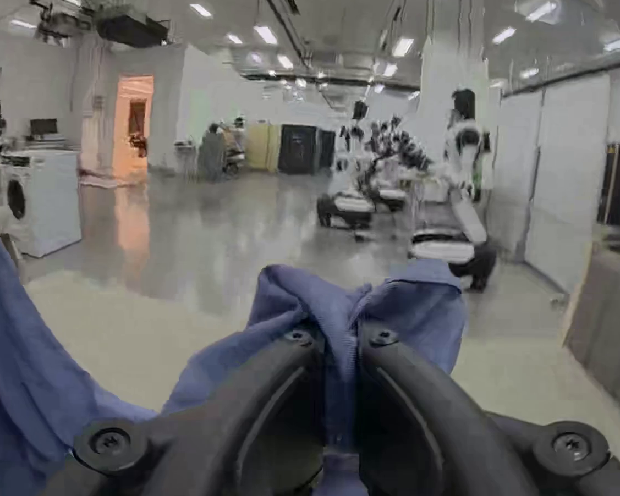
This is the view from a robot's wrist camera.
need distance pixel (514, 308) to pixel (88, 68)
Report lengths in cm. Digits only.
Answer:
891
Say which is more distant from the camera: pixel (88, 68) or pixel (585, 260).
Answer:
pixel (88, 68)
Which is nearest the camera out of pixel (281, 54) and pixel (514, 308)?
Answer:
pixel (514, 308)
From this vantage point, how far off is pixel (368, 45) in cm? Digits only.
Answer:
729
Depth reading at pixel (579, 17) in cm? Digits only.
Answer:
394
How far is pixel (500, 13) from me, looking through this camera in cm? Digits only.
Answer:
502
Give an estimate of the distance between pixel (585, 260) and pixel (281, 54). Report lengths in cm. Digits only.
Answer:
843
